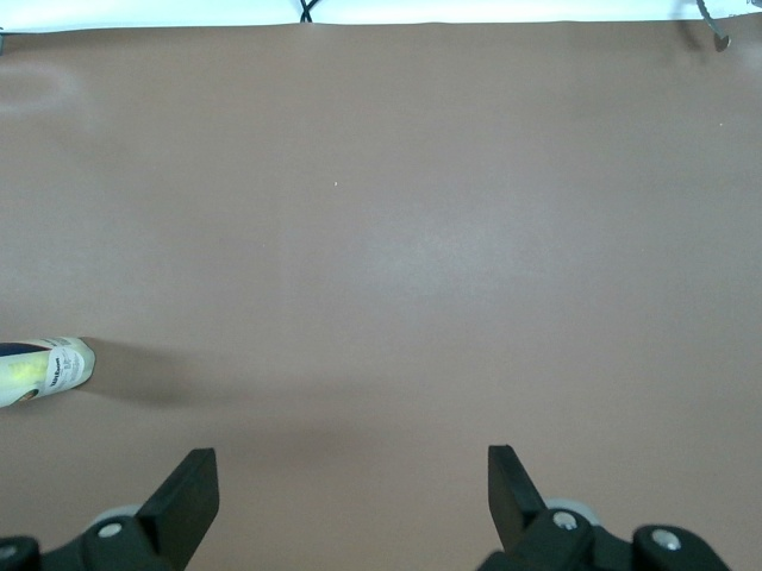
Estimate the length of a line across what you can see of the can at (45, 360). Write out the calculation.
Physical size ≈ 6.6 cm
Opposite edges: (43, 341), (49, 394)
Size in the image = sqrt((49 - 43)^2 + (394 - 341)^2) = 53 px
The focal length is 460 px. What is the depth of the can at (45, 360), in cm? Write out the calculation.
Distance from the camera = focal length * physical size / size in the image = 460 * 6.6 / 53 = 57.3 cm
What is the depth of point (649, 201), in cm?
66.1
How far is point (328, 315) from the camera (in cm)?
65.3
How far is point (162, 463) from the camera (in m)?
0.642
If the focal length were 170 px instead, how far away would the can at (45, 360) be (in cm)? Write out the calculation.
Distance from the camera = focal length * physical size / size in the image = 170 * 6.6 / 53 = 21.2 cm
